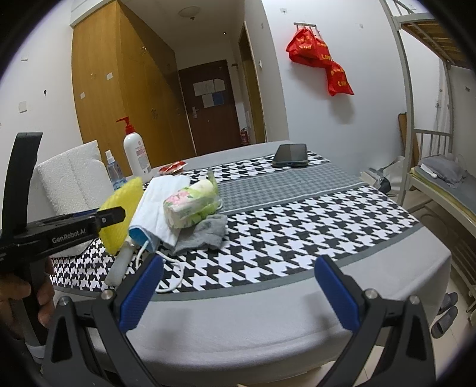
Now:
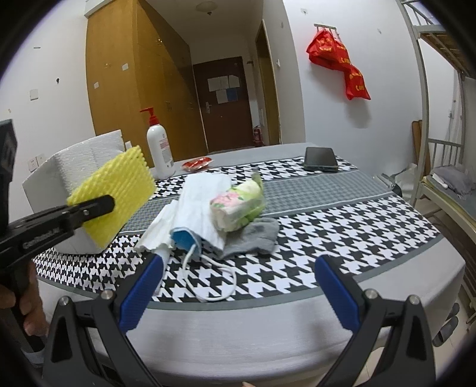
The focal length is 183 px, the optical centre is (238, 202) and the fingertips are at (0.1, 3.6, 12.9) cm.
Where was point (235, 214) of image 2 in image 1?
[183, 211]
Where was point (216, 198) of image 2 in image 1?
[168, 198]
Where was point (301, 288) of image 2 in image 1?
[243, 283]
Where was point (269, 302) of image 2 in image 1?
[209, 295]
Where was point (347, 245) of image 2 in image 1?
[301, 239]
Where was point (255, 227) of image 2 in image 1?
[205, 223]
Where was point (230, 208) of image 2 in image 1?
[177, 206]
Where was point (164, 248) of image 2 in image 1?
[128, 246]
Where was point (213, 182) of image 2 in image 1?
[172, 184]
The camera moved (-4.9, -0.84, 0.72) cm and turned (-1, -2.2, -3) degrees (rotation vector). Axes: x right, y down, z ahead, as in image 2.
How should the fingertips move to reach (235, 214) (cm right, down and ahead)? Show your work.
Same point in image 1: (183, 211)
Lens distortion: small
With the camera's turn undone = (183, 211) rotated by (1, 2.2, 3) degrees = (190, 205)
Disparity in x = 190 - 235 = -45 px
Pixels from centre = 190 - 238 = -48 px
Depth = (focal length * move right - pixels from centre * move ahead) / disparity = (183 * (-4.9) - (-48) * 0.72) / (-45) = (-896.7 - (-34.56)) / (-45) = -862.14 / (-45) = 19.2 cm
Right of the camera = (x - centre x) * depth / focal length = (235 - 238) * 19.2 / 183 = -0.3 cm
Down from the camera = (y - centre y) * depth / focal length = (214 - 202) * 19.2 / 183 = 1.3 cm
From the fingertips = (right, down, depth) - fingertips = (-0.3, 1.3, 19.2) - (0.1, 3.6, 12.9) = (-0.4, -2.3, 6.3) cm
Between the fingers? no
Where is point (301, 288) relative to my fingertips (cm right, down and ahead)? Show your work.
Same point in image 1: (243, 283)
Lens distortion: too large to triangulate
Estimated depth: about 14.1 cm
Right of the camera: about 5.6 cm
Down from the camera: about 7.6 cm
From the fingertips = (right, down, depth) - fingertips = (5.6, 7.6, 14.1) - (0.1, 3.6, 12.9) = (5.5, 4.0, 1.2) cm
Between the fingers? no
